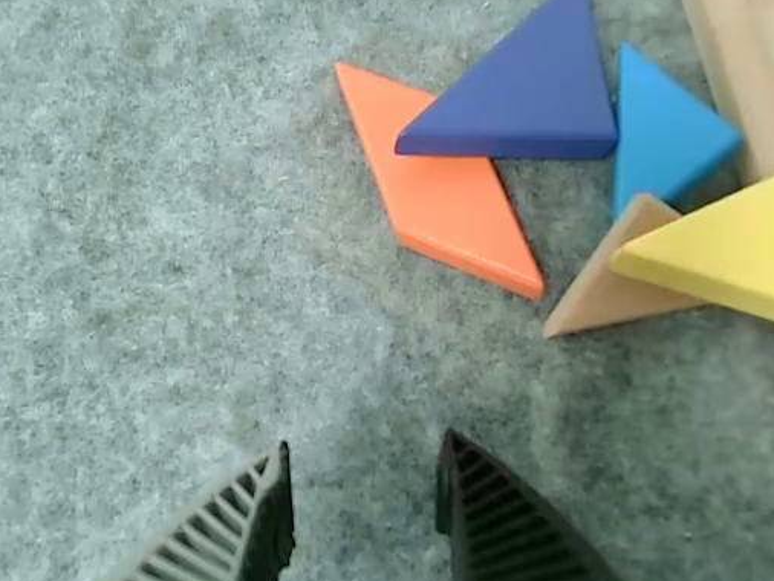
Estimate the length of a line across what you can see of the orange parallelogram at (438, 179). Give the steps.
Actual span: about 2.4 cm
Edges: (384, 205), (487, 157)
Span in pixels = sqrt((487 - 384)^2 + (205 - 157)^2) = 114 px
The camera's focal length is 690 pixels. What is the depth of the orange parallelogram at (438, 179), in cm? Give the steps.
Depth = focal length * actual span / span in pixels = 690 * 2.4 / 114 = 14.5 cm
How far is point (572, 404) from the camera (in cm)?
13.7
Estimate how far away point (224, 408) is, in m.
0.146
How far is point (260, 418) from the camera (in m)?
0.144
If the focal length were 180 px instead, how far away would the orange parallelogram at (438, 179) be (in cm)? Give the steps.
Depth = focal length * actual span / span in pixels = 180 * 2.4 / 114 = 3.8 cm
